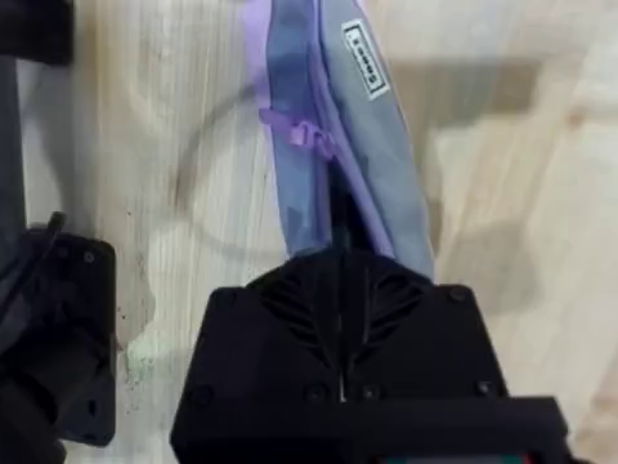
(1) which of pixel [430, 427] and pixel [133, 317] does the camera see from farther away
[a] pixel [133, 317] [b] pixel [430, 427]
Solution: [a]
(2) Pixel [496, 39] — depth?
[a] 0.276 m [b] 0.736 m [c] 0.450 m
Solution: [a]
(3) How far apart are pixel [496, 39] and pixel [430, 427] in real space, point to point?
[a] 2.572 m [b] 0.543 m [c] 0.250 m [d] 1.182 m
Solution: [c]
(4) Please tell me the depth of pixel [328, 45] as seen from the camera.
[a] 0.432 m [b] 0.224 m
Solution: [b]
(5) pixel [205, 395] further from lens than pixel [536, 108]
[a] Yes [b] No
Solution: [b]
(6) What's the depth to pixel [220, 303]?
[a] 0.087 m [b] 0.161 m [c] 0.047 m [d] 0.025 m
Solution: [b]
